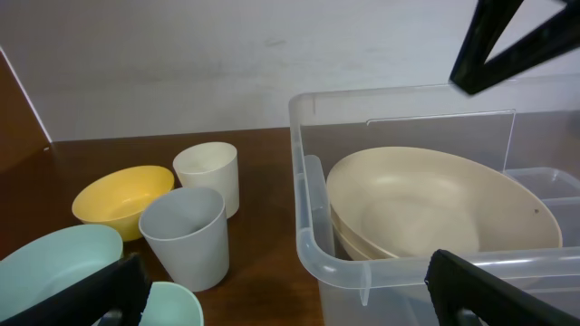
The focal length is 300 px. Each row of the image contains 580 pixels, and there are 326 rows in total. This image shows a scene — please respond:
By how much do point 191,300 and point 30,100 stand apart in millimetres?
707

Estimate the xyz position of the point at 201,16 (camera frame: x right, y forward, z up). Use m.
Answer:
(-0.164, 0.533, 0.268)

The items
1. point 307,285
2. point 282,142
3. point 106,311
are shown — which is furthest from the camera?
point 282,142

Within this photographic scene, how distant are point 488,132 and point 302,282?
0.32 m

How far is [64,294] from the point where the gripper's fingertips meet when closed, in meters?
0.06

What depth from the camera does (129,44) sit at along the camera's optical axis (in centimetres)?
56.4

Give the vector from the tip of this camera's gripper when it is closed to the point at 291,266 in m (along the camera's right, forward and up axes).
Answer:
(0.001, 0.212, -0.074)

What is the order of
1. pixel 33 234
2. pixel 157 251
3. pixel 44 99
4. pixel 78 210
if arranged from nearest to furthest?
pixel 157 251 < pixel 78 210 < pixel 33 234 < pixel 44 99

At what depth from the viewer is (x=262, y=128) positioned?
0.64 m

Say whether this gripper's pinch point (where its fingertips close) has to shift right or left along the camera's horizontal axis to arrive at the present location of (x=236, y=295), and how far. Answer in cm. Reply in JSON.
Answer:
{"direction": "left", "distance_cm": 5.2}

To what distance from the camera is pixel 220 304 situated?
0.903 feet

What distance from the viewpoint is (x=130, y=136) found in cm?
66.1

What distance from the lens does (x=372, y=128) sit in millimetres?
387

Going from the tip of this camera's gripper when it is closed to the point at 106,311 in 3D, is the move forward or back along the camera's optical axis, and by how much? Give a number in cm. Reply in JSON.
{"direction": "back", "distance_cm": 2.1}

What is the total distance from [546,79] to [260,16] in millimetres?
437

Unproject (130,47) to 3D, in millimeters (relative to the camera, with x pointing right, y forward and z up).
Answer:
(-312, 567, 226)

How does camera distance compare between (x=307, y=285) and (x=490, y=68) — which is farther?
(x=307, y=285)

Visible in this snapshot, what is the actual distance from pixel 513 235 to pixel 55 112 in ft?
2.75

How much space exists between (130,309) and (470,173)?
357 mm

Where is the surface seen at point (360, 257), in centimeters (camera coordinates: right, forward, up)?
(5.8, 24.7, -7.9)

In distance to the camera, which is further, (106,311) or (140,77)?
(140,77)

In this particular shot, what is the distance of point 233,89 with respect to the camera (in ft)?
1.96

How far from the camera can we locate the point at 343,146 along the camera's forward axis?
0.40 m

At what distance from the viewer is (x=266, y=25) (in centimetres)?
53.5

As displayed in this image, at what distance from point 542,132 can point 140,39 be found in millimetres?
677

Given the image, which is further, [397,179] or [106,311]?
[397,179]

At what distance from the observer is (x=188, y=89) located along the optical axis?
60.0cm
